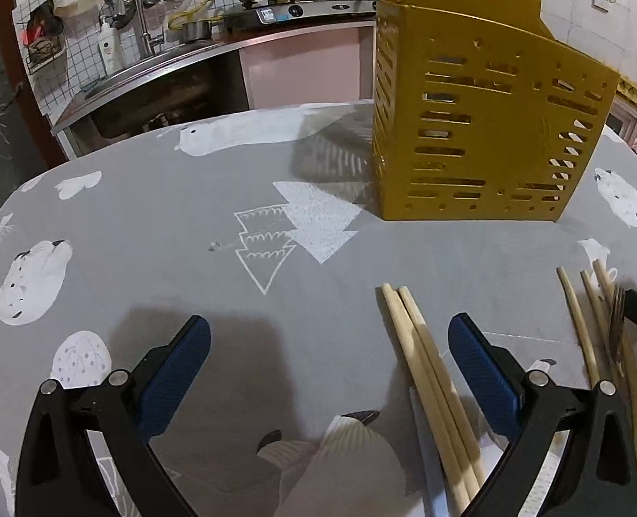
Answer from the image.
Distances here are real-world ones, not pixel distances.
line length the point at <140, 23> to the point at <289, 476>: 141cm.
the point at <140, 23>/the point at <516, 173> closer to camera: The point at <516, 173>.
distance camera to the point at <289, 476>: 10cm.
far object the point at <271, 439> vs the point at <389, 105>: The point at <389, 105>.
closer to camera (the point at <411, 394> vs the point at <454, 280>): The point at <411, 394>.
